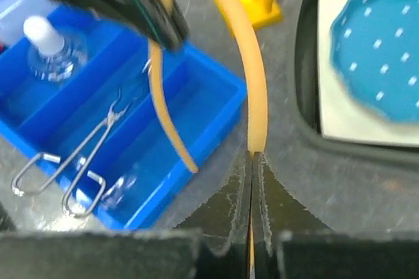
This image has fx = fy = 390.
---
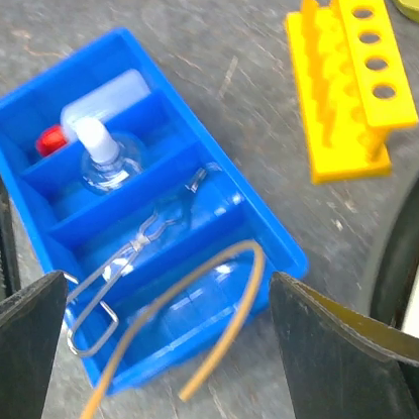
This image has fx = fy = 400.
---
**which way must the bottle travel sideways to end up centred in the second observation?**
right

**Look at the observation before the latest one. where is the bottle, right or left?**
left

